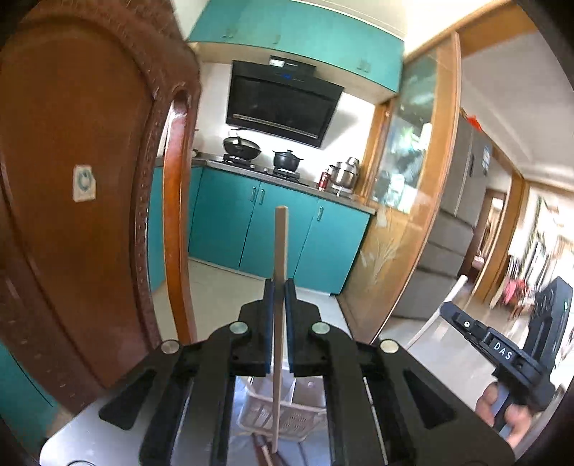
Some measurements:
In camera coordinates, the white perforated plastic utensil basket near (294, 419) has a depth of 0.25m.
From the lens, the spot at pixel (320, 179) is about 1.93m away.
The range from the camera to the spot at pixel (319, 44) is 1.24m.
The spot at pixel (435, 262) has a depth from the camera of 1.47m.
